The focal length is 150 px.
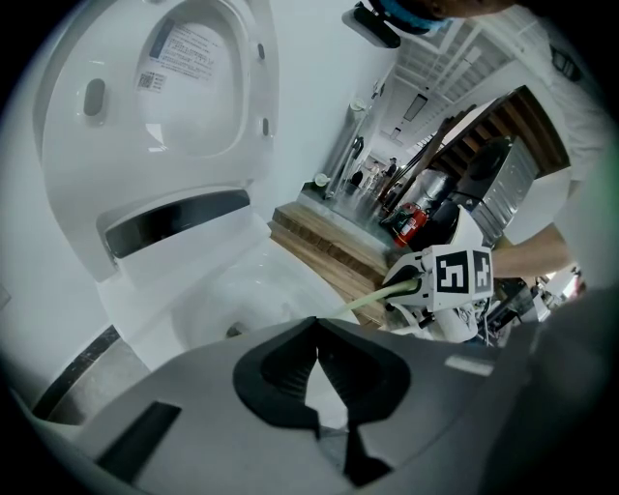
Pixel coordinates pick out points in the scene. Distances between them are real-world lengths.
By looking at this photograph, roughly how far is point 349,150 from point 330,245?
2.981 feet

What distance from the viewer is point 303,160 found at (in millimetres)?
986

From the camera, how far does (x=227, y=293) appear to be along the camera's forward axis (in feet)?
1.277

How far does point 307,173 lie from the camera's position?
3.917ft

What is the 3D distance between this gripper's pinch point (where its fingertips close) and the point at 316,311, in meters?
0.308

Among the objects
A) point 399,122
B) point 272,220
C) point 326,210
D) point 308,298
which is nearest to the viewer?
point 308,298

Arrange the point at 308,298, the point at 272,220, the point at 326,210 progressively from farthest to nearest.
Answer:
the point at 326,210 → the point at 272,220 → the point at 308,298

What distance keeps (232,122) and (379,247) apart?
53.54 inches

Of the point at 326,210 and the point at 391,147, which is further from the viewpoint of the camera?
the point at 391,147

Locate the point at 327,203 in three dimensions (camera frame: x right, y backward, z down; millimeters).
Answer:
(144, -1411, -441)

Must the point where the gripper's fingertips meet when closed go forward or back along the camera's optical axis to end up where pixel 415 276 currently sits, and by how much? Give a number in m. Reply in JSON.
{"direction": "forward", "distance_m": 0.138}

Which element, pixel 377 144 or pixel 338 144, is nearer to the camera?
pixel 338 144

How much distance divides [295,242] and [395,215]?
132.9cm

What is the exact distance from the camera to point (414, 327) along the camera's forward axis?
852 mm

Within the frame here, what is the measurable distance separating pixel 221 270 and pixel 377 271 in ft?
3.375

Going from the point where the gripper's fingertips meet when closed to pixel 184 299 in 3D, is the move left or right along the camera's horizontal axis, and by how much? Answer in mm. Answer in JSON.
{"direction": "left", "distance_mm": 234}

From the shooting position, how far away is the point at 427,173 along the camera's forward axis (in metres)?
1.779

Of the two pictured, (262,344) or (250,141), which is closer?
(262,344)

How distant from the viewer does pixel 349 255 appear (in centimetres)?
105.0

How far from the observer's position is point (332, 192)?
1.427m

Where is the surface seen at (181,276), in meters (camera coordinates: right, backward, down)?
(-0.227, -0.201, 0.049)

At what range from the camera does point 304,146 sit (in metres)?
0.864

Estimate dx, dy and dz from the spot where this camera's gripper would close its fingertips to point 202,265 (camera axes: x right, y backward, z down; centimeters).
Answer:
(-21.8, -13.1, -2.0)

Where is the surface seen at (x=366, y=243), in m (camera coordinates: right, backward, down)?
(0.485, -1.291, -0.044)

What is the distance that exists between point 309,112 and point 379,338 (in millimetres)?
1010

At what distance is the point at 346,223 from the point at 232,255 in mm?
1144

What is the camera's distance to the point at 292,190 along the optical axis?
1.161 meters
